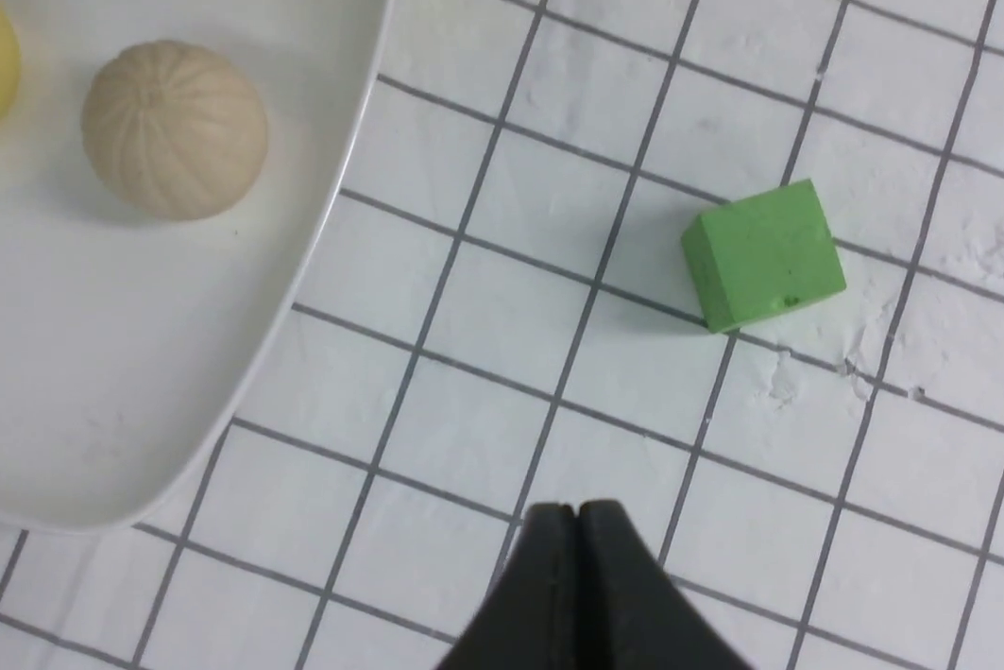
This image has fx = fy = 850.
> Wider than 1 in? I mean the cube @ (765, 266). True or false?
true
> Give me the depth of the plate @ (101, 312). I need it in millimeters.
273 mm
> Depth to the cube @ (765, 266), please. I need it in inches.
10.0 in
